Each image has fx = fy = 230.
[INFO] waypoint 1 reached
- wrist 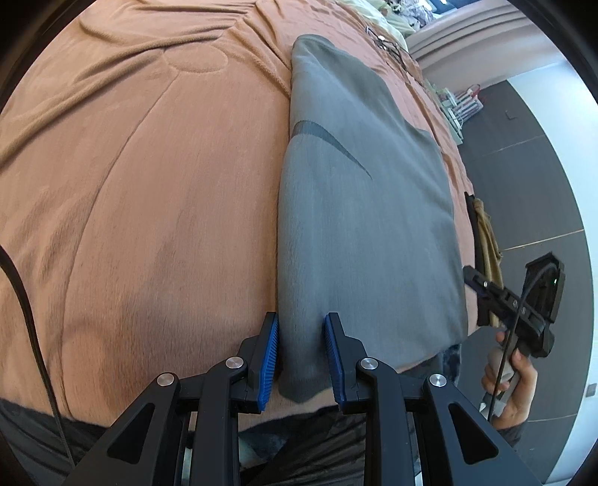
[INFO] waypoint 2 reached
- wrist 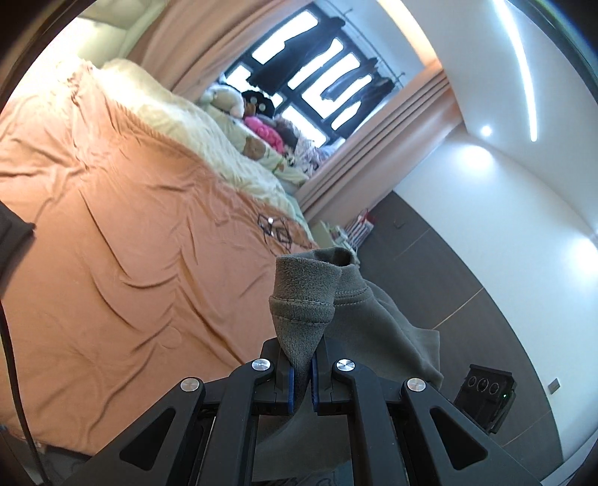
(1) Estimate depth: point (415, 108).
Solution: approx. 139.7 cm
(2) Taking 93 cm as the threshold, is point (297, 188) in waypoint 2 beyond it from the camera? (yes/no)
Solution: yes
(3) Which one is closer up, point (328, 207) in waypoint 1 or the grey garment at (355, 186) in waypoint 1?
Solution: point (328, 207) in waypoint 1
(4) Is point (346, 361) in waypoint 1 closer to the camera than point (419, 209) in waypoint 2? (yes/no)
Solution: yes
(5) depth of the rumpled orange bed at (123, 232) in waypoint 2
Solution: approx. 44.5 cm
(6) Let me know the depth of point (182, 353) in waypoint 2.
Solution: approx. 38.7 cm
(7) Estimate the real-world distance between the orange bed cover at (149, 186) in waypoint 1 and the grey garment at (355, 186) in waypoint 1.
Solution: approx. 13.9 cm
